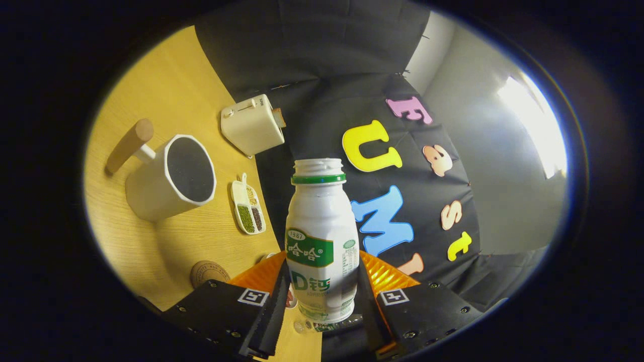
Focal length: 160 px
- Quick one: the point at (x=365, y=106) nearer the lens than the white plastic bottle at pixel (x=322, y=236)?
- no
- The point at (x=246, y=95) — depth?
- 104.2 centimetres, roughly.
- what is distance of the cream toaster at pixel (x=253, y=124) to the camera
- Somewhere near 56.7 centimetres.
